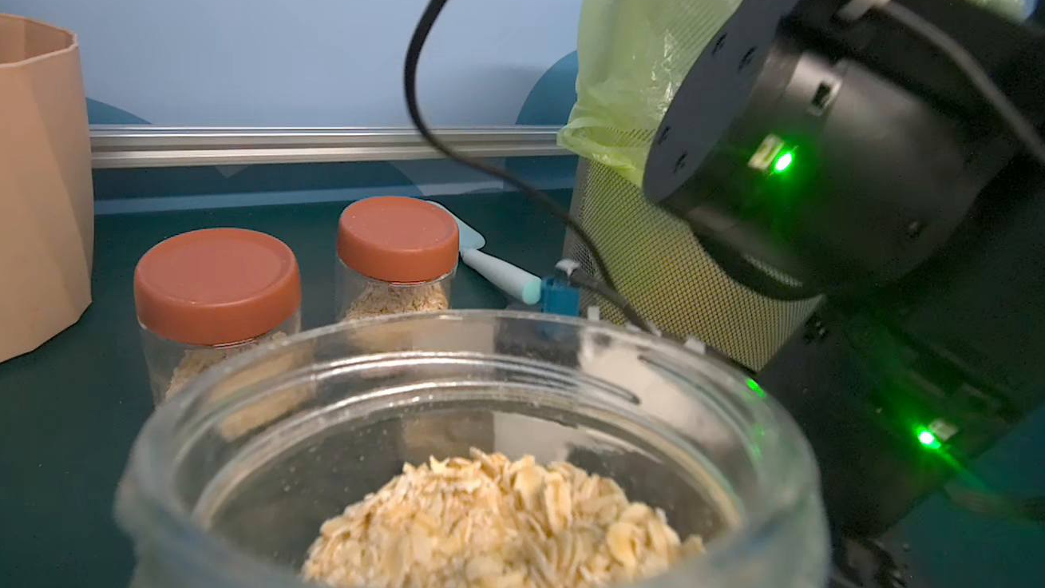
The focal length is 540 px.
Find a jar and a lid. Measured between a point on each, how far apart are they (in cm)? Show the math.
Jar: pixel (399, 236), depth ≈ 31.3 cm
Lid: pixel (218, 282), depth ≈ 25.3 cm
Gap in the image plane ≈ 8.2 cm
Depth gap = 31.3 − 25.3 = 6.0 cm
Distance = √(gap in the image plane² + depth gap²) = √(8.2² + 6.0²) = 10.2 cm
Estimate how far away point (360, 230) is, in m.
0.31
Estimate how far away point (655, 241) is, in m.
0.38
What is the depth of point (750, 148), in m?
0.13
